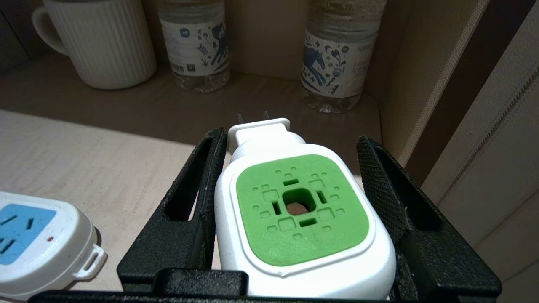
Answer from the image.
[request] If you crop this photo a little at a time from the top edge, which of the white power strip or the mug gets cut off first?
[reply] The mug
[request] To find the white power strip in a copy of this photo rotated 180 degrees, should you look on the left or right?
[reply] Right
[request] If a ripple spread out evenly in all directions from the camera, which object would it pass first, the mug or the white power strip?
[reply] The white power strip
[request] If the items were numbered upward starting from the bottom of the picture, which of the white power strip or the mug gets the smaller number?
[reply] The white power strip
